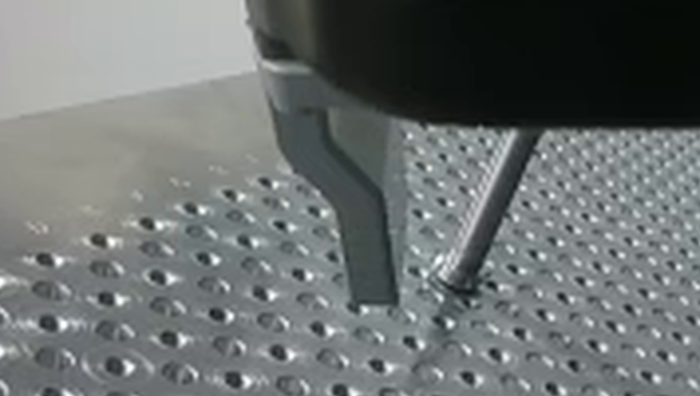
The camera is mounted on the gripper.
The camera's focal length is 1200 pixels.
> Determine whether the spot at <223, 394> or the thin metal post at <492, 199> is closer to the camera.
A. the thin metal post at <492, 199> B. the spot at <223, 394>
B. the spot at <223, 394>
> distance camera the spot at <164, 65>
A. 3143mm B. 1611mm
B. 1611mm
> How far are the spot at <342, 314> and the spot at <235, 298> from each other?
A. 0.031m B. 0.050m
A. 0.031m
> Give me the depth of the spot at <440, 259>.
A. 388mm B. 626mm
A. 388mm
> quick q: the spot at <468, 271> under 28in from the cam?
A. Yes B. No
A. Yes
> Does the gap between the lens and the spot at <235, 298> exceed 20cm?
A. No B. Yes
B. Yes
